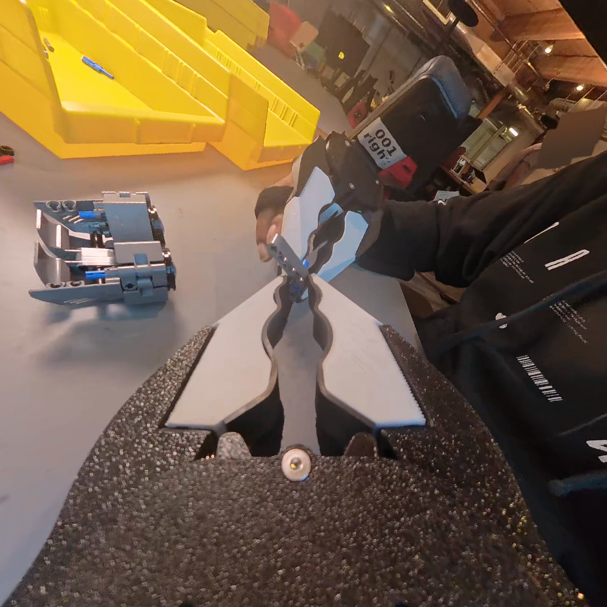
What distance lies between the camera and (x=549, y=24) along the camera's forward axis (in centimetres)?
381.5

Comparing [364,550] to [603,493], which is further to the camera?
[603,493]

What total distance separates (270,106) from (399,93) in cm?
43.4

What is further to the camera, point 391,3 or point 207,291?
point 391,3

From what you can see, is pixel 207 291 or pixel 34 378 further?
pixel 207 291

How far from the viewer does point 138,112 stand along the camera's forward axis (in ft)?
0.80

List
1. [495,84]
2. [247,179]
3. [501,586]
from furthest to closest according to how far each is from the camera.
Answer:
[495,84] → [247,179] → [501,586]

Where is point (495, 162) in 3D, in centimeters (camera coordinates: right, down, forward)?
(370.4, -272.3, 491.2)

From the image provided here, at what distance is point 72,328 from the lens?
0.498ft

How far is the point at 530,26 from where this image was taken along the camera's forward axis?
4.07 metres

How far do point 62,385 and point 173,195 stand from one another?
0.21 metres

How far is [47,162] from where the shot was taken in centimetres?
21.8

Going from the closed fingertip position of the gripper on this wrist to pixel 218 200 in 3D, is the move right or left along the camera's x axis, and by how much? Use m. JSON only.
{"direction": "left", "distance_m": 0.105}

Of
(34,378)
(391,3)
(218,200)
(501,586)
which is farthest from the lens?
(391,3)

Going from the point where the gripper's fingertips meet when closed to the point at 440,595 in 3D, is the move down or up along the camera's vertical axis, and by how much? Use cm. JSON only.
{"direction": "down", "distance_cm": 5.7}

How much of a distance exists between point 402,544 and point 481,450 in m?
0.03

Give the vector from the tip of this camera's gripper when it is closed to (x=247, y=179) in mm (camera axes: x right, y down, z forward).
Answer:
(-86, -177, 238)

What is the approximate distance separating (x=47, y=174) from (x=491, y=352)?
0.43 metres

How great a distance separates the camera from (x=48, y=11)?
34.2cm

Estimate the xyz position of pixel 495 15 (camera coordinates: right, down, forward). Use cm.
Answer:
(333.3, -499.8, 442.7)

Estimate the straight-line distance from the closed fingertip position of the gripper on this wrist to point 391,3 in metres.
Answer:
6.07

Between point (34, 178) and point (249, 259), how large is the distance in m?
0.18

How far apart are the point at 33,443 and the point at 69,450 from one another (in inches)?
0.58

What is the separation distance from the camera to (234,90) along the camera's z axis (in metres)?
0.33

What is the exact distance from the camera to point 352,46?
12.187ft

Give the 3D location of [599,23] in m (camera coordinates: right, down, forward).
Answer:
(3.141, -2.974, 2.705)

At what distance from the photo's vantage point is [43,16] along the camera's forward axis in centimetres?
33.9
